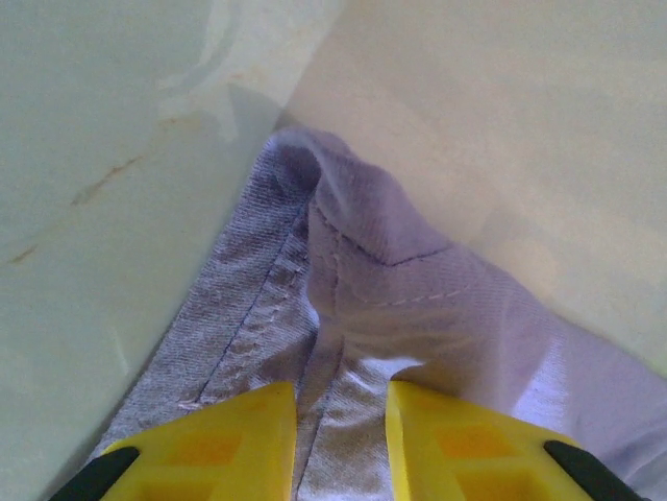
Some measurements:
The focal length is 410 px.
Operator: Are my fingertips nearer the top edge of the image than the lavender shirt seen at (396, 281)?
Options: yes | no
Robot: no
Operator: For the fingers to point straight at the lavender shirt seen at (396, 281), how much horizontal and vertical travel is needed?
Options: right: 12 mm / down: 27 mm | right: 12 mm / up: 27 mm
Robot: right: 12 mm / up: 27 mm
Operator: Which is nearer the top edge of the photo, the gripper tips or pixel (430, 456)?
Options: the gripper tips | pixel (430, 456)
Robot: the gripper tips
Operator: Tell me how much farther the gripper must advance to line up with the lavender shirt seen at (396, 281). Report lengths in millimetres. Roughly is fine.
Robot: 8 mm
